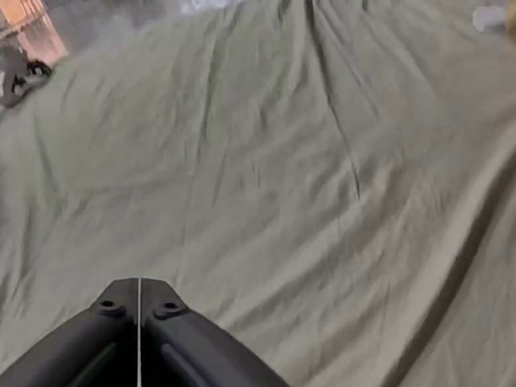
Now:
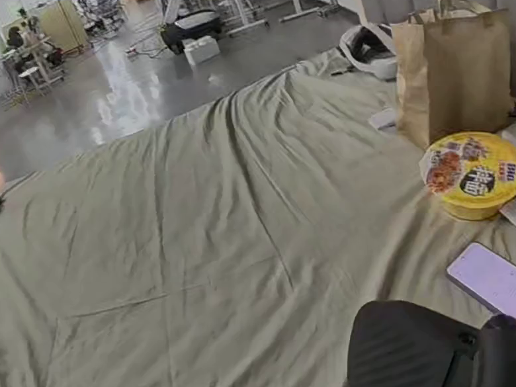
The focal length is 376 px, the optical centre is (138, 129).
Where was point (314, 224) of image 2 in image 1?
[398, 119]
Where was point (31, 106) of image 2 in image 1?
out of view
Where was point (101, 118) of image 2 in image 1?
[180, 11]
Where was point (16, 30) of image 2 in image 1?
out of view
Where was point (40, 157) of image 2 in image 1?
[110, 45]
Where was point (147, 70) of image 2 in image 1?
out of view
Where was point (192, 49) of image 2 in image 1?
out of view
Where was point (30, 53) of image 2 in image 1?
out of view
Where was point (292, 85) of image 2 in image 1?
out of view
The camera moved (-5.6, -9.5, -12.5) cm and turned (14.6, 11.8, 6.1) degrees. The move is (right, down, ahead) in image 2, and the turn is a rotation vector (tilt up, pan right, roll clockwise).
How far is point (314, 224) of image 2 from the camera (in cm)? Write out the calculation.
In image 1: (398, 119)
Lens distortion: too large to triangulate
Depth: about 59.0 cm
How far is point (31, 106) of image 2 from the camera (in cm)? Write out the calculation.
In image 1: out of view, so can't triangulate
Depth: about 540.0 cm
